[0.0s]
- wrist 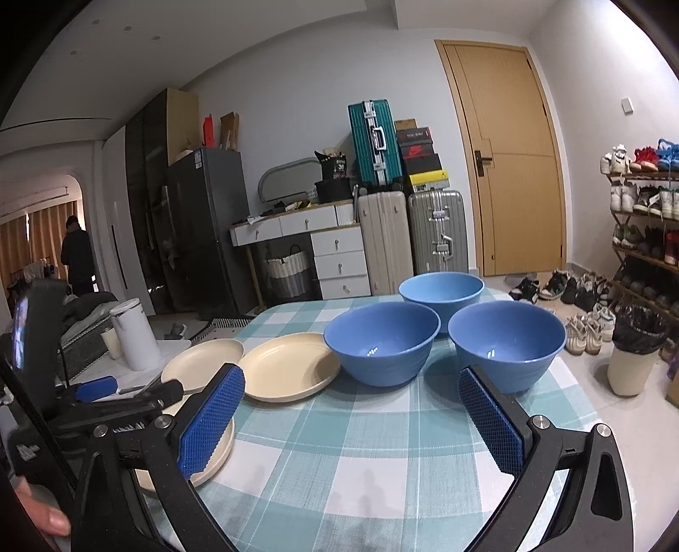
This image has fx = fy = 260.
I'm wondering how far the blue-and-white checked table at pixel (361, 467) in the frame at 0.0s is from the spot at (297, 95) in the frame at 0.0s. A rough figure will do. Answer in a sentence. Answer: My estimate is 8ft.
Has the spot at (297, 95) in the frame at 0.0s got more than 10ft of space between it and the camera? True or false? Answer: False
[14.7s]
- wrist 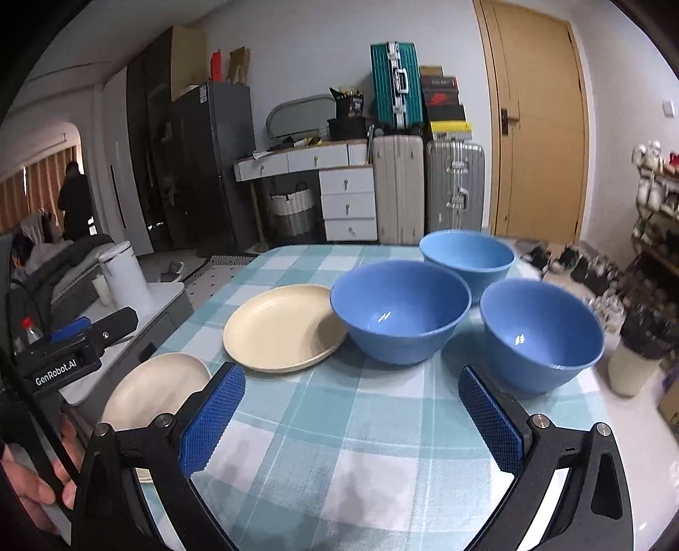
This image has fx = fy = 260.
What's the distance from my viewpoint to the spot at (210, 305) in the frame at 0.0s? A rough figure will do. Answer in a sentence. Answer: That's 7ft.
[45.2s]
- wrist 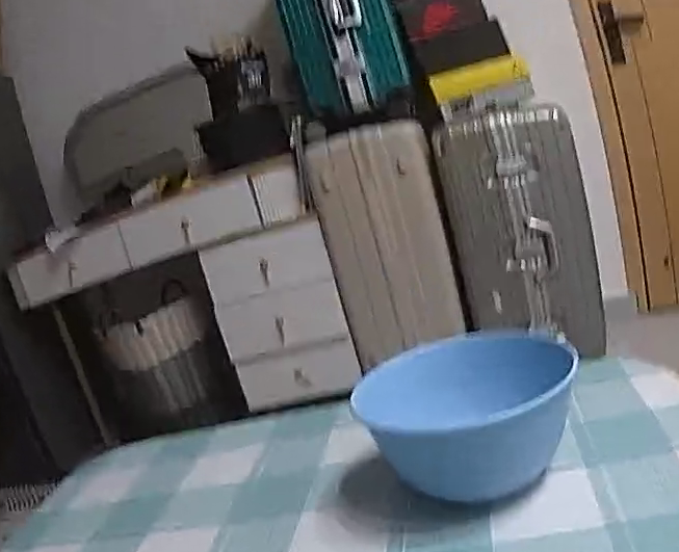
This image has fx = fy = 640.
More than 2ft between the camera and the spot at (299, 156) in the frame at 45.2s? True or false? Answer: True
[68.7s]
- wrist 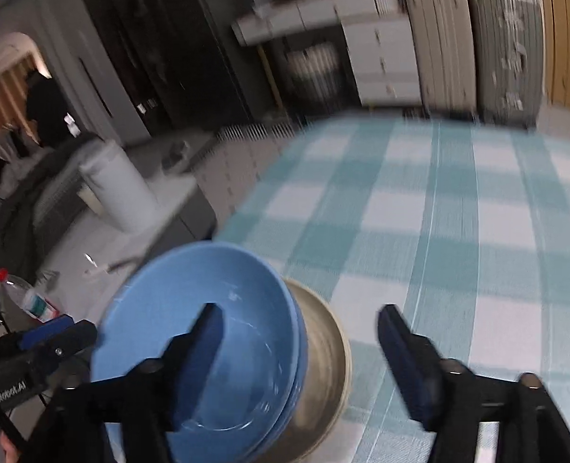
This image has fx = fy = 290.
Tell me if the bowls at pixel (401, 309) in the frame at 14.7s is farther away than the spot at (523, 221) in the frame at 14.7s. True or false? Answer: False
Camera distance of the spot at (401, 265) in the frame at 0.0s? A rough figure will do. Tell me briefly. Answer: Roughly 5ft from the viewpoint.
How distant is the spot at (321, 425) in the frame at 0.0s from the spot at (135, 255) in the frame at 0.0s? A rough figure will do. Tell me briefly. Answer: Around 10ft, point to point.
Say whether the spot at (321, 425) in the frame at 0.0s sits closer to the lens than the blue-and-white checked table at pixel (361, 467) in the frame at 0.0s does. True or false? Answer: False
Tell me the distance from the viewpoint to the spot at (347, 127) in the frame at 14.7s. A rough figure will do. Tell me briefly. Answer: Looks like 4ft.
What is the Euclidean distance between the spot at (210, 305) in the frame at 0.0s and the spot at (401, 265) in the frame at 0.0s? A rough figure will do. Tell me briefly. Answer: roughly 5ft
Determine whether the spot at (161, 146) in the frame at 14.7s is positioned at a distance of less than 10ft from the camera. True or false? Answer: True
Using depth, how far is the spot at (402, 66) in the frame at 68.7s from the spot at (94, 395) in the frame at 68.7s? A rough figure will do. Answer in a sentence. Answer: I get 5ft.
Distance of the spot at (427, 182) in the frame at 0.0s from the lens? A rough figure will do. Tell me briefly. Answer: About 5ft.
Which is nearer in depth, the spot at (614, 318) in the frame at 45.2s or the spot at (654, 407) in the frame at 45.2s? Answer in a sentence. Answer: The spot at (654, 407) in the frame at 45.2s is nearer the lens.
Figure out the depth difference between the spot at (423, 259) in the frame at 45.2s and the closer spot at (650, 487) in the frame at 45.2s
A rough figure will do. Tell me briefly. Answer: 4ft.
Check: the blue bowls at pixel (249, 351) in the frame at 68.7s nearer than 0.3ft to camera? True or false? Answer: False
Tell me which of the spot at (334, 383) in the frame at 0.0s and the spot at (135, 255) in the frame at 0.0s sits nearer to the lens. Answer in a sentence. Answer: It's the spot at (334, 383) in the frame at 0.0s.
